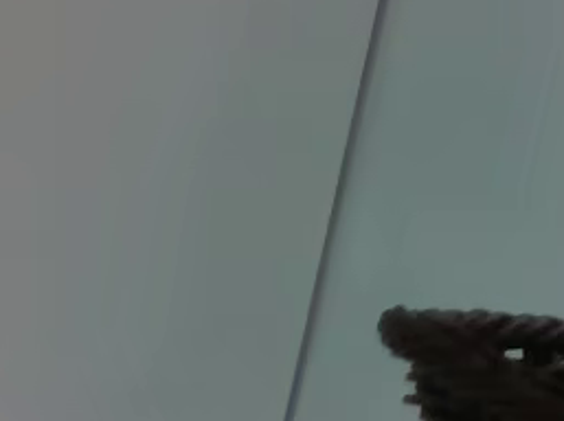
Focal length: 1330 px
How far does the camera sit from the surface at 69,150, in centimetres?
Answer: 47.6
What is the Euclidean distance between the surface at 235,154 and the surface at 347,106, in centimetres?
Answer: 5.1
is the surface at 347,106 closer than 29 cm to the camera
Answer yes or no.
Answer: no
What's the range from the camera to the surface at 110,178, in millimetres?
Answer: 489
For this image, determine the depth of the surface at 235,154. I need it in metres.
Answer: 0.517
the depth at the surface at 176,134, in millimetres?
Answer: 499
